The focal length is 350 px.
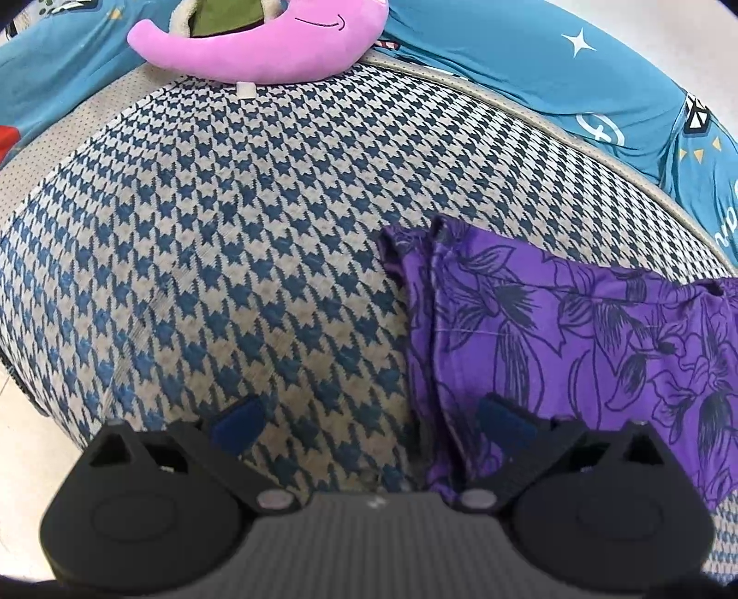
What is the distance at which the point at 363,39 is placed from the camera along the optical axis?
0.296m

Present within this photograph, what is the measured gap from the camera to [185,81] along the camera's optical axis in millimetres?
288

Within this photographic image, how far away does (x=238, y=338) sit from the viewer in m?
0.177

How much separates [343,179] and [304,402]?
17.4 centimetres

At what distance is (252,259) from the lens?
0.664 ft

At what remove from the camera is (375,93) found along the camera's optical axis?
0.322 meters

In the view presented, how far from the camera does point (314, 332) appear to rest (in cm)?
18.6

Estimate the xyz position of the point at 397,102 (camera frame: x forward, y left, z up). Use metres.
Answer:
(0.322, -0.023, 0.234)

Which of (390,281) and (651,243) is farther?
(651,243)

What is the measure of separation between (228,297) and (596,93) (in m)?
0.497

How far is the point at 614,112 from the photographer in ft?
1.047

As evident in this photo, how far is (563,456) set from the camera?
7.1cm

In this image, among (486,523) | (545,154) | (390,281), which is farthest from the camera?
(545,154)

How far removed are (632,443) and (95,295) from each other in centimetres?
26.4

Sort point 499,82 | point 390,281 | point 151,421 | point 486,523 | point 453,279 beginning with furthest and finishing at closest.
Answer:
point 499,82
point 390,281
point 453,279
point 151,421
point 486,523

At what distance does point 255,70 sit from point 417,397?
13.38 inches

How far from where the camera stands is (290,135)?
0.868 feet

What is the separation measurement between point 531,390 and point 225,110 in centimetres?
34.4

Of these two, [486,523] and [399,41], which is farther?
[399,41]

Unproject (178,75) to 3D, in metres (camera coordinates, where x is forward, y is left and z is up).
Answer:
(0.286, 0.241, 0.293)

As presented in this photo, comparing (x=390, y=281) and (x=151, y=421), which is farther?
(x=390, y=281)

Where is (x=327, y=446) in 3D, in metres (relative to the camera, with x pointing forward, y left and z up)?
(0.159, 0.024, -0.064)

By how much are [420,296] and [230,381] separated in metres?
0.110
